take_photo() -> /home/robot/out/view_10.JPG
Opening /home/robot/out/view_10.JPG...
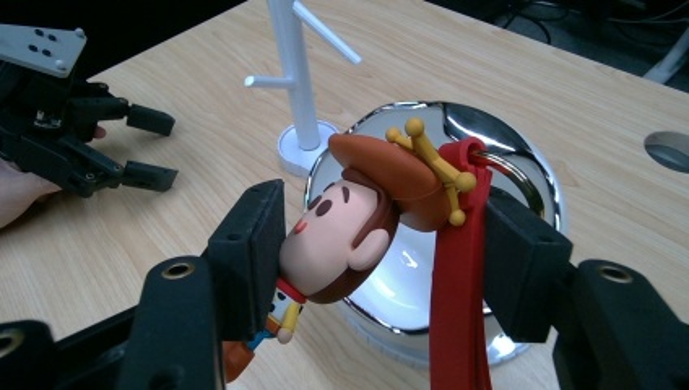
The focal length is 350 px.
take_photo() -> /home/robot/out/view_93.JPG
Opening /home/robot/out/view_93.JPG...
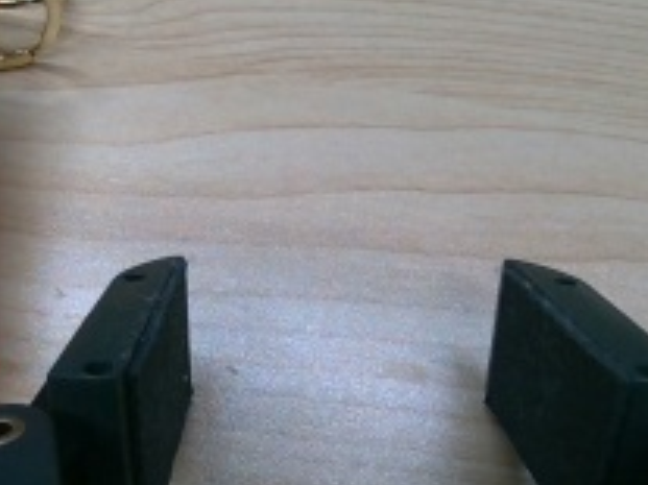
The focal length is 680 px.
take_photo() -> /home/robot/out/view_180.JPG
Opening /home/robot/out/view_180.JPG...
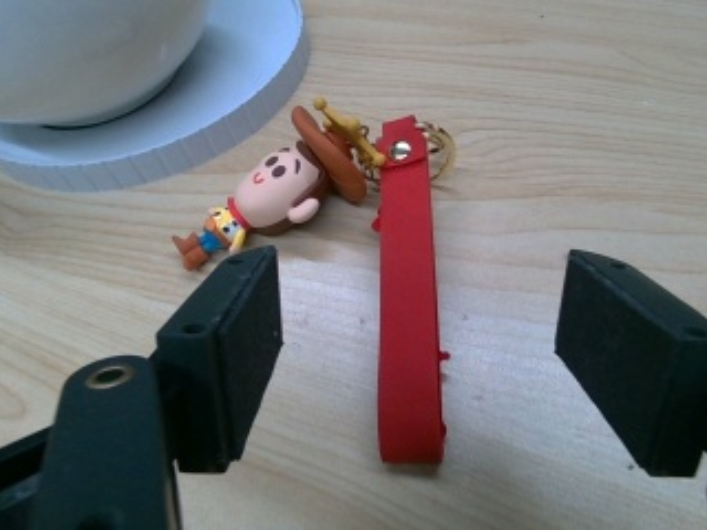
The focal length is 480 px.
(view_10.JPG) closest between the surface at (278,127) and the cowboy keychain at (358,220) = the cowboy keychain at (358,220)
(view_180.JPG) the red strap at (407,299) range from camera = 140 millimetres
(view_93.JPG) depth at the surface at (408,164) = 137 millimetres
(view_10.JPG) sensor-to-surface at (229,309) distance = 72 millimetres
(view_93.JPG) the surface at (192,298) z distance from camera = 118 millimetres
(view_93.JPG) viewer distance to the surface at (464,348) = 116 millimetres
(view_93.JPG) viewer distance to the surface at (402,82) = 149 millimetres
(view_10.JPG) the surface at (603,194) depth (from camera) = 279 millimetres
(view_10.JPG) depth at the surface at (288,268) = 84 millimetres
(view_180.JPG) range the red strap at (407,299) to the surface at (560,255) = 63 millimetres
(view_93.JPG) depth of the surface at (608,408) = 69 millimetres
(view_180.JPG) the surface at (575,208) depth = 174 millimetres
